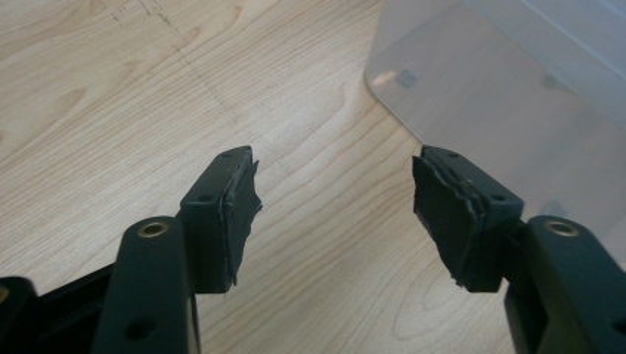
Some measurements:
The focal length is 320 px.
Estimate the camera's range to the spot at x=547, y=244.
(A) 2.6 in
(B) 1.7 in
A
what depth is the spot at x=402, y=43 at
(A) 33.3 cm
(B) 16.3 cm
B
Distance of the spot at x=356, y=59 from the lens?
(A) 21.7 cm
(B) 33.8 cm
A
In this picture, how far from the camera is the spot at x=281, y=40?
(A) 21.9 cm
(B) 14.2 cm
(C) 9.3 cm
A
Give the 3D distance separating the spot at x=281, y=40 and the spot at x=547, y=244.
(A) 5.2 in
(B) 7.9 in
B
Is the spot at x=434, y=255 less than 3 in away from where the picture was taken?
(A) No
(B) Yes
A
